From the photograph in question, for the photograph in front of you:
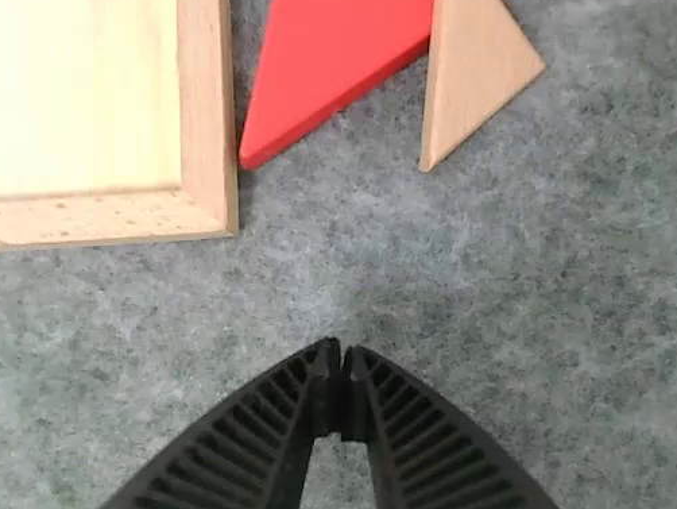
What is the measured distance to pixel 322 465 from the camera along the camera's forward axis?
0.443 ft

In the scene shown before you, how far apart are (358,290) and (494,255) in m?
0.032

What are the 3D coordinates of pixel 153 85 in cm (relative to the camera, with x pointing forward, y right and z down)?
(14.6, -4.3, -3.9)

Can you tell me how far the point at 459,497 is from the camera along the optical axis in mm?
86

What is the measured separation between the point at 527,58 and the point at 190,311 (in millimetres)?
94

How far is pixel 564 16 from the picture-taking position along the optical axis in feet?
0.460

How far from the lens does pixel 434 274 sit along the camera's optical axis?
0.449 feet

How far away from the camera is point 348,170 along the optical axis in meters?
0.142

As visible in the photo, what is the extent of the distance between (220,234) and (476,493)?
0.261 feet

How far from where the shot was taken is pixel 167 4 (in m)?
0.148

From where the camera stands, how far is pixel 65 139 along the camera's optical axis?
14.7cm

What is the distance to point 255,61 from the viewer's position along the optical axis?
0.481 feet

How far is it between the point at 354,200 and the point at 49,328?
7.5 centimetres

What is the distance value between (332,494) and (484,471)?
0.053 m

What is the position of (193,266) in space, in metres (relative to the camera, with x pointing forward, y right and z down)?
(0.143, -0.033, 0.003)

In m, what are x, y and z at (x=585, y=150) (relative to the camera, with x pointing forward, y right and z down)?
(0.137, 0.057, -0.024)

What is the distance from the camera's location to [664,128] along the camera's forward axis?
0.444 ft

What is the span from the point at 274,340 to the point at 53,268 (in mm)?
54
